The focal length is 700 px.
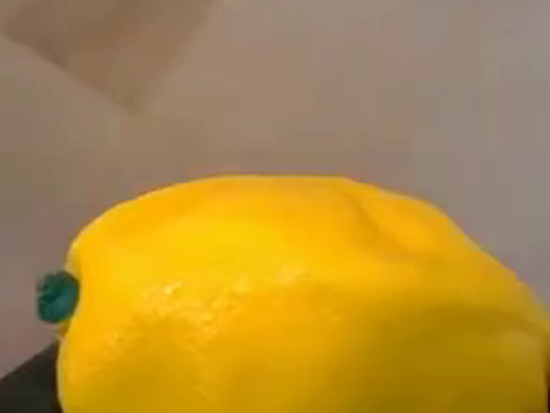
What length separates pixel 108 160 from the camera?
0.12m

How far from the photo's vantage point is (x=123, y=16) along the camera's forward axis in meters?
0.11

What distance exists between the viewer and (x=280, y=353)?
2.73 inches

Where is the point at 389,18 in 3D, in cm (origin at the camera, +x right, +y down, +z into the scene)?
(2.0, -3.3, 12.6)

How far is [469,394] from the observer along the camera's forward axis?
0.07 metres

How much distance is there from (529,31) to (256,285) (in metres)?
0.09

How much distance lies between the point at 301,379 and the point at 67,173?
6.7cm

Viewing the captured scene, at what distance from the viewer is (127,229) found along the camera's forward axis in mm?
83

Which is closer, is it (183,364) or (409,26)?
(183,364)

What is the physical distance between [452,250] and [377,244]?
10mm

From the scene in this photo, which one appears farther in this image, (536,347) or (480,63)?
(480,63)

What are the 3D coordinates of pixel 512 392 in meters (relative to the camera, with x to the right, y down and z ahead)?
(0.026, 0.021, 0.077)

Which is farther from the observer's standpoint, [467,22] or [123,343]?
[467,22]

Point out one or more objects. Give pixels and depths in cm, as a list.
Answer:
- yellow lemon [306,386]: 6.9 cm

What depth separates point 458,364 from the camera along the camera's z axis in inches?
2.93

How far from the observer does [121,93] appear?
0.12m

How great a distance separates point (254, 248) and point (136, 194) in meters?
0.05

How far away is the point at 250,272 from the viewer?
0.07 meters
